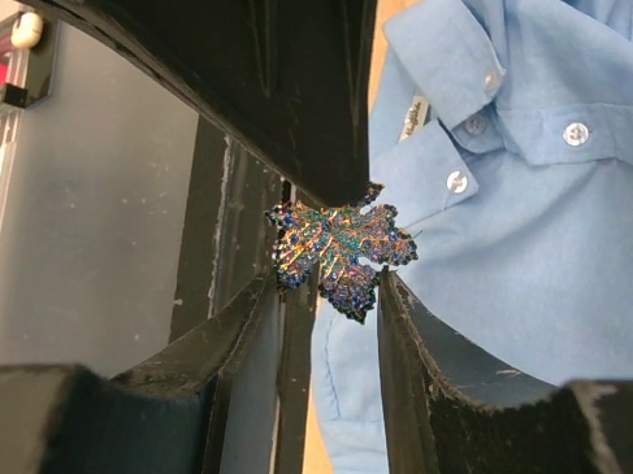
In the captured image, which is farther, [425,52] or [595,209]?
[425,52]

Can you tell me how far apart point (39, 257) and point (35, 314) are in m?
0.07

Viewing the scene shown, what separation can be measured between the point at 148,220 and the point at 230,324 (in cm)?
41.8

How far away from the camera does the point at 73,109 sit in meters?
0.62

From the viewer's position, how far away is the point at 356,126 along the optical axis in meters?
0.12

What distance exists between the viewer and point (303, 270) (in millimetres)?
143

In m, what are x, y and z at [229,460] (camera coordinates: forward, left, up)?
(0.065, 0.011, -0.028)

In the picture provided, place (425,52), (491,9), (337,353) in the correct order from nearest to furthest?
(491,9), (425,52), (337,353)

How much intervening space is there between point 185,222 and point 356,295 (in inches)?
13.51

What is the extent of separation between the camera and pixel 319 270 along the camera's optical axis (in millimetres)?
143

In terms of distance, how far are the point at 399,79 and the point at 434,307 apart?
158 millimetres

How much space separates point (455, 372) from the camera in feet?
0.25

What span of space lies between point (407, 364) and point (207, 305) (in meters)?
0.36

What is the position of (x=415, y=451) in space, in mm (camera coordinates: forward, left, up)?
(67, -13, -28)

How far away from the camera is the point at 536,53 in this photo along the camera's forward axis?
0.808 feet

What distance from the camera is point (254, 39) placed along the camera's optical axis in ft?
0.35

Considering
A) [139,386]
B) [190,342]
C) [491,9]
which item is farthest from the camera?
[491,9]

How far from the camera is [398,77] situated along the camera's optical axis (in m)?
0.34

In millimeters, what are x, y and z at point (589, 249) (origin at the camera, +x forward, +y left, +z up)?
(253, -138, -7)

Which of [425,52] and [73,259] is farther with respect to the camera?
[73,259]

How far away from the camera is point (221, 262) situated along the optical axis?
42.6cm

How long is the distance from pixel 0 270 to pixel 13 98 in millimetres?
237

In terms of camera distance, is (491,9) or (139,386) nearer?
(139,386)
